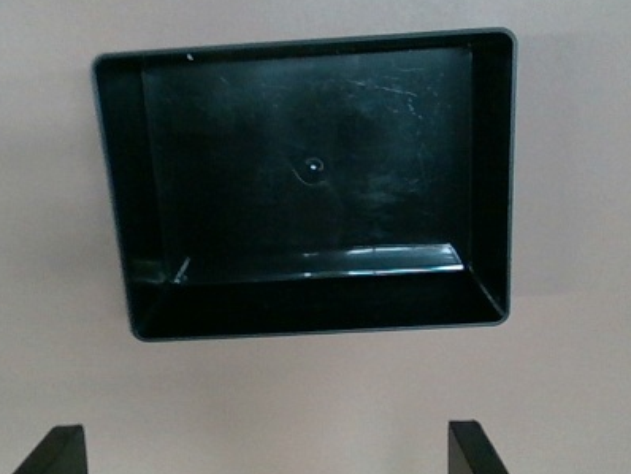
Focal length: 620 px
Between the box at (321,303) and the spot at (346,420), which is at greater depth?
The spot at (346,420).
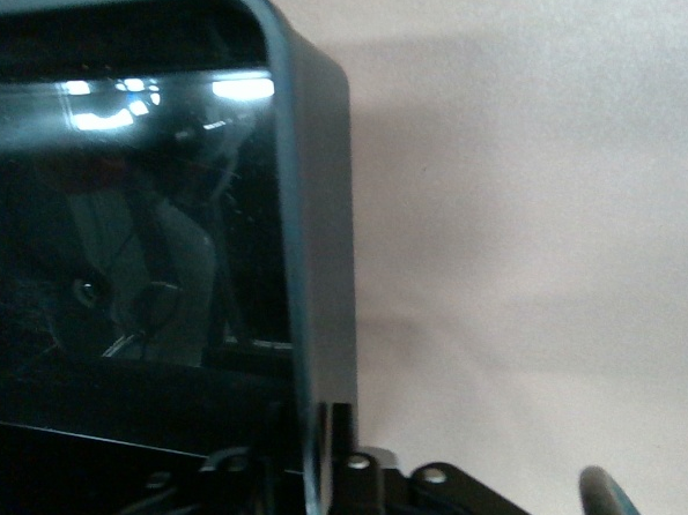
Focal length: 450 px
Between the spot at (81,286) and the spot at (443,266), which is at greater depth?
The spot at (81,286).
